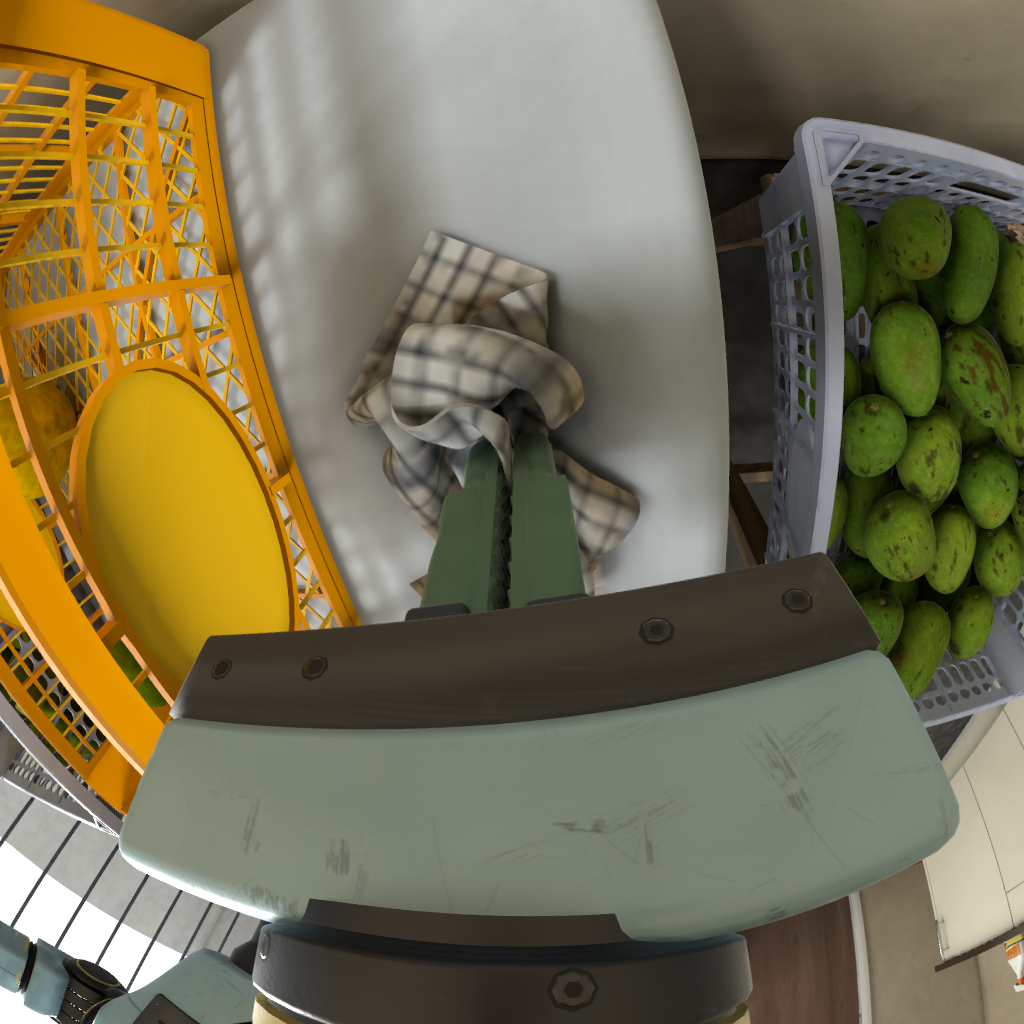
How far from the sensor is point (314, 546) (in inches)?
7.37

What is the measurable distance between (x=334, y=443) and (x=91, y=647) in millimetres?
115

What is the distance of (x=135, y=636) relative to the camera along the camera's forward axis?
93 millimetres

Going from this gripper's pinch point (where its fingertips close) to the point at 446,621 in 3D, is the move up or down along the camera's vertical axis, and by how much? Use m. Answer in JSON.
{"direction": "down", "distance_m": 0.032}

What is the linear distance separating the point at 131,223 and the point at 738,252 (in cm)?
86.5

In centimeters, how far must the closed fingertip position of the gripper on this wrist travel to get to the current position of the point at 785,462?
27.3

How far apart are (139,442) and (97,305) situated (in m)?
0.042

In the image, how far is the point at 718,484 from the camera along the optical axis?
0.492ft

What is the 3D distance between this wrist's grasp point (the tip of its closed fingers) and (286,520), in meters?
0.094

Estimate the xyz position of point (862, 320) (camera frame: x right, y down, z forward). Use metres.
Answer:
(0.287, -0.157, 0.286)

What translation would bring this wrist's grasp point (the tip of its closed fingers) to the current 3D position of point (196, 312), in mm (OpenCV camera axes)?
(-133, -68, 1)

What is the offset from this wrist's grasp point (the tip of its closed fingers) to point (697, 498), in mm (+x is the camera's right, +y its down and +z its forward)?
(63, 11, 0)

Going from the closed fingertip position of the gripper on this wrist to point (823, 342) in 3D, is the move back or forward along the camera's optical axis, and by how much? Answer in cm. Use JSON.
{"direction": "forward", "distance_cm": 3.4}

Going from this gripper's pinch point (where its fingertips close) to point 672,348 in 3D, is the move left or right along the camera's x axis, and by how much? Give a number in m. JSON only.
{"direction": "right", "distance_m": 0.048}

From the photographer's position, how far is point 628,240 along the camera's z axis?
118 millimetres

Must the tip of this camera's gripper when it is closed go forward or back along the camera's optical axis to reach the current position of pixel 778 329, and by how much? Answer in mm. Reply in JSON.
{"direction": "forward", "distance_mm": 148}

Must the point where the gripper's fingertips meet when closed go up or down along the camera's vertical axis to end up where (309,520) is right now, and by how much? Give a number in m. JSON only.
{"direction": "down", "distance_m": 0.020}

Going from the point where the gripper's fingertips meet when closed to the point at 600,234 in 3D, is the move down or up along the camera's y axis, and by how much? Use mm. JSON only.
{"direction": "up", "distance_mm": 65}

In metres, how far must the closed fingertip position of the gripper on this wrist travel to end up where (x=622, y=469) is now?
0.036

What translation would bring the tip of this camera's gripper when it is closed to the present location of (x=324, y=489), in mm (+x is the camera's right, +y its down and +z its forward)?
(-77, 7, 30)
